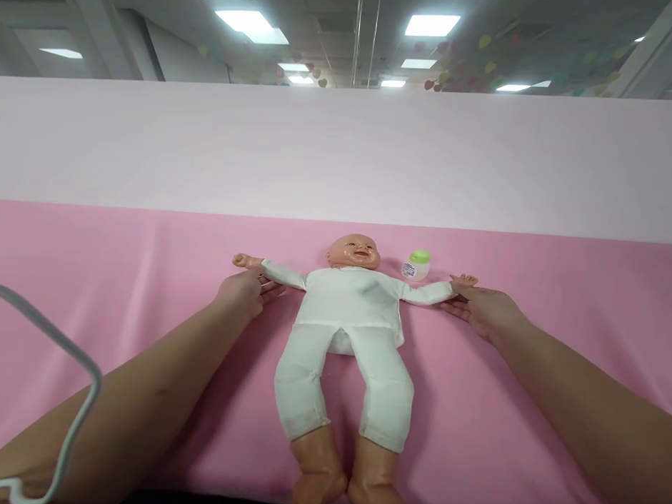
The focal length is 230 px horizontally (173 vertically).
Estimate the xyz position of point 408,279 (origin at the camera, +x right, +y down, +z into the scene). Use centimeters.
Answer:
(15.7, 8.2, 49.6)

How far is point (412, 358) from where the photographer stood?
0.329 meters

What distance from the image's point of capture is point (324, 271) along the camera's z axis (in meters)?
0.448

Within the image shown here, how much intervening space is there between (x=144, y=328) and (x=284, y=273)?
0.250 meters

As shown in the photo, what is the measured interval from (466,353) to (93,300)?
65.1 cm

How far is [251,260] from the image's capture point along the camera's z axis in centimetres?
44.0

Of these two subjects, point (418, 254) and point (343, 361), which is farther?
point (418, 254)

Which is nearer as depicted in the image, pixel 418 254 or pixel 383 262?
pixel 418 254

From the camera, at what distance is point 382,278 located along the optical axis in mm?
412

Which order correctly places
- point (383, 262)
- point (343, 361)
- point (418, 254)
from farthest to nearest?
point (383, 262) > point (418, 254) > point (343, 361)

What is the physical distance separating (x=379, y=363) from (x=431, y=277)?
0.357 meters

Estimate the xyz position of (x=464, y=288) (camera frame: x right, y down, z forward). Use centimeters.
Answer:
(20.8, 7.9, 37.1)

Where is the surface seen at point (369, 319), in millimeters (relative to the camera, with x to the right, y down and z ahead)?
(47, 129, 325)

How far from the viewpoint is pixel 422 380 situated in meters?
0.302

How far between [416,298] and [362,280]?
0.362 feet

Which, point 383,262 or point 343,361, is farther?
point 383,262

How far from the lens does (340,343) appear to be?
31.3cm

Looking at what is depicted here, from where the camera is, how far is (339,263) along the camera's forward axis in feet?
1.454

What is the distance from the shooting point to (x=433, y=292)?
0.403 metres

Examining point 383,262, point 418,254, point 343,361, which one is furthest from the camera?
point 383,262

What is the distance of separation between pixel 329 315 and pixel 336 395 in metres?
0.124

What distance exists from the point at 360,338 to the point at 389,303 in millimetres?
110

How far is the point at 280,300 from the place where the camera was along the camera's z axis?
1.385 ft
